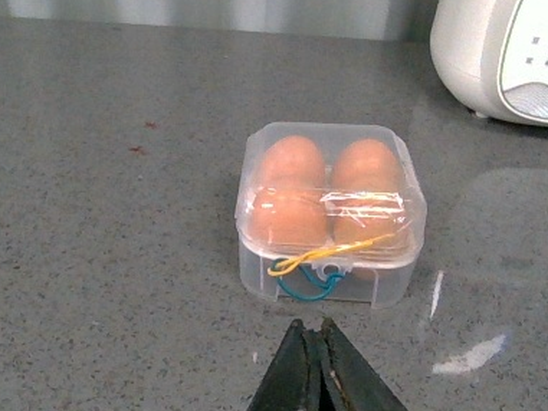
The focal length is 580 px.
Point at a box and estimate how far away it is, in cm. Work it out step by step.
Position in the image: (331, 203)
Opposite edges: (236, 208), (425, 219)
Apparent size = √((425 − 236)² + (219 − 208)²) = 189 px
Actual size ≈ 9.8 cm
Distance = focal length × actual size ÷ apparent size = 580 × 9.8 ÷ 189 = 30.1 cm
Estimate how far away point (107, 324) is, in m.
0.29
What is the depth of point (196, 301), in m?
0.31
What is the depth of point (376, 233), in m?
0.29
